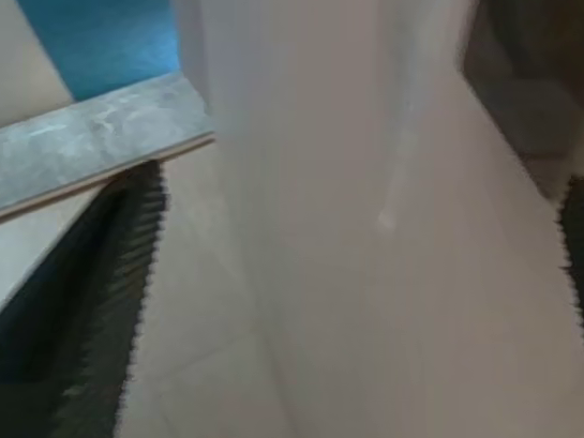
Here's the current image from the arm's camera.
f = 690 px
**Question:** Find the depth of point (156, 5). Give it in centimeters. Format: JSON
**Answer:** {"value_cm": 175.1}

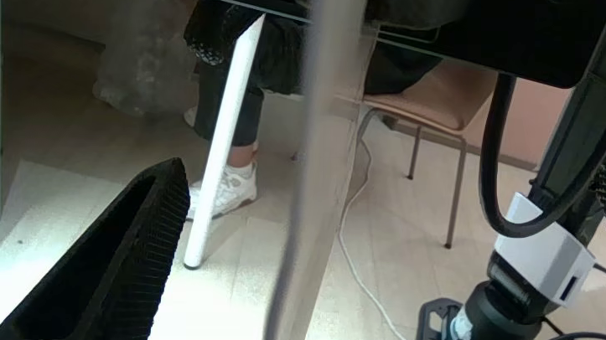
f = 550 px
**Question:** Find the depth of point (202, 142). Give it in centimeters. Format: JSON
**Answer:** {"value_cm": 185.1}

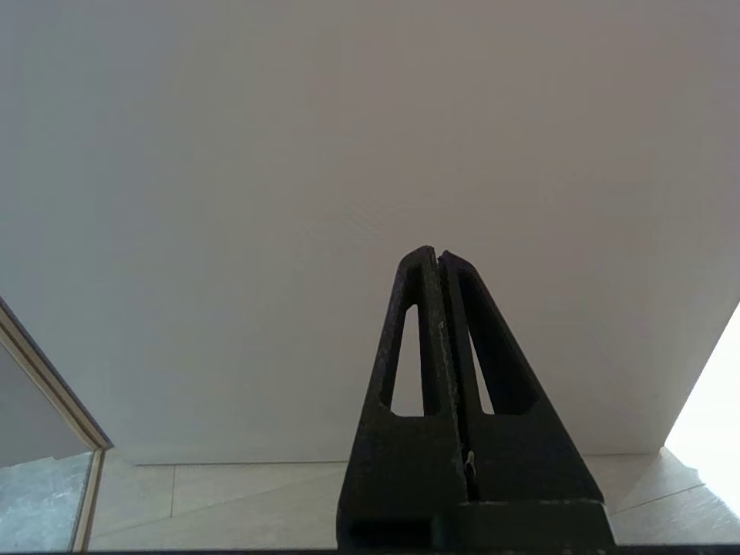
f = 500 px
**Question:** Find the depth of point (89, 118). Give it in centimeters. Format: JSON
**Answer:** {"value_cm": 48.8}

